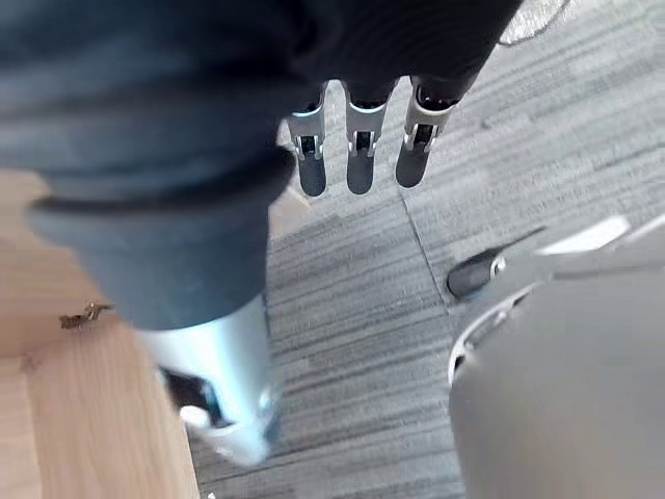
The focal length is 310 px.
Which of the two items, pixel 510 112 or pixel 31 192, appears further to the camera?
pixel 510 112

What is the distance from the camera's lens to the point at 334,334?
0.595m

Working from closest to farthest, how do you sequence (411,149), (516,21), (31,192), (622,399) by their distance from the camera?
(622,399), (411,149), (31,192), (516,21)

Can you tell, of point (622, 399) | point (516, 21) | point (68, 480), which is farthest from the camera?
point (68, 480)

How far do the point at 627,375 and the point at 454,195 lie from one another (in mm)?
498

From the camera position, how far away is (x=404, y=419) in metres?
0.541

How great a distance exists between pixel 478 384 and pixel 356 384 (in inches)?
17.54

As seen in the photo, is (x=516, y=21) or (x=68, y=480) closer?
(x=516, y=21)

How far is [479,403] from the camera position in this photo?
0.150 meters

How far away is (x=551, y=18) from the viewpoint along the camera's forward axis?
1.784 ft

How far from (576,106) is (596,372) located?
23.49 inches

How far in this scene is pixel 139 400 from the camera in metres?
0.631

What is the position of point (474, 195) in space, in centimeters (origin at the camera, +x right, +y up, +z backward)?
(26.3, 11.5, -55.1)

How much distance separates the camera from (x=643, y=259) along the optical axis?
14.0 cm

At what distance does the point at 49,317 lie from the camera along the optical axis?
52.2cm

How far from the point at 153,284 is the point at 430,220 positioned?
0.551 meters

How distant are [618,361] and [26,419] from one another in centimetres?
99.9

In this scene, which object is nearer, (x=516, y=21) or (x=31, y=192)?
(x=31, y=192)

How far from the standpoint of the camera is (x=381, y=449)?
546 mm

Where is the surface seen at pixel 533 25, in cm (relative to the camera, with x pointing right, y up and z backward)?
(36.8, 41.6, -54.7)

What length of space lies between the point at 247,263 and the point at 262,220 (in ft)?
0.040

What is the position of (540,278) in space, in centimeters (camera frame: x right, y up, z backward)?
(12.3, -0.9, -17.8)

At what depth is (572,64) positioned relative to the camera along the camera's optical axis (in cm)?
52.8
